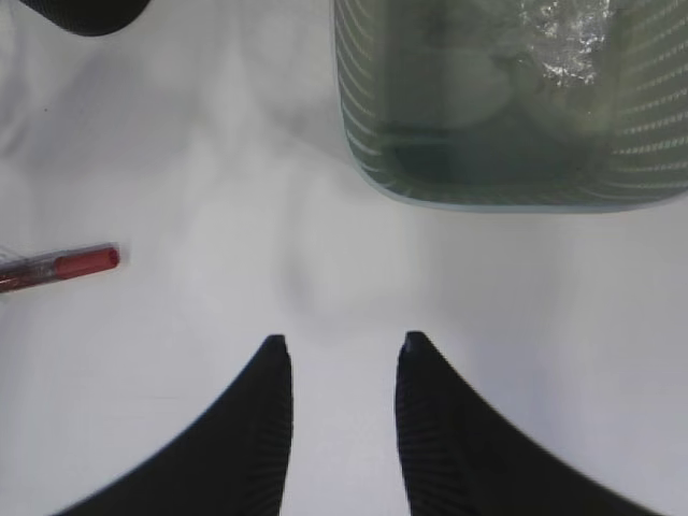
<question>Guess how far the crumpled plastic sheet at [567, 41] is from the lens. Measure in inches. Roughly is fine. Answer in JSON.</question>
<answer>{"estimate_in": 11}</answer>
<question>Depth to the red glue pen at [65, 266], please. Measure in inches. Roughly is fine. Answer in JSON.</question>
<answer>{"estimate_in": 12}</answer>
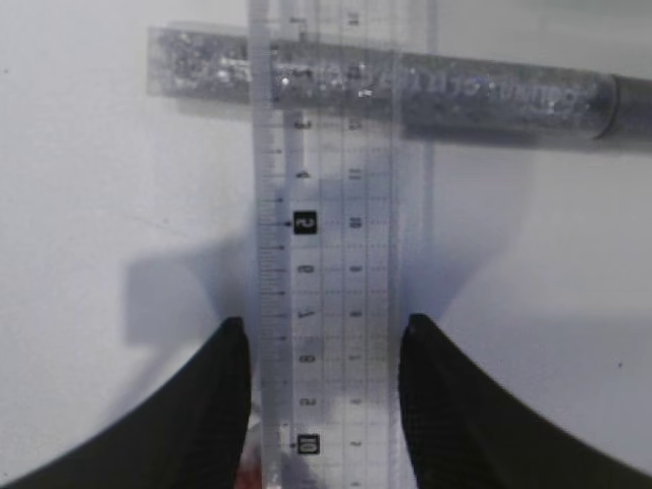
<question>Guess how far the silver glitter glue pen at [377, 87] is from the lens. Measure in inches. Roughly is fine. Answer in JSON.</question>
<answer>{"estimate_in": 4}</answer>
<question>Depth to the spot at [104, 436], please. Measure in inches. Roughly is fine. Answer in JSON.</question>
<answer>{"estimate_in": 3}</answer>
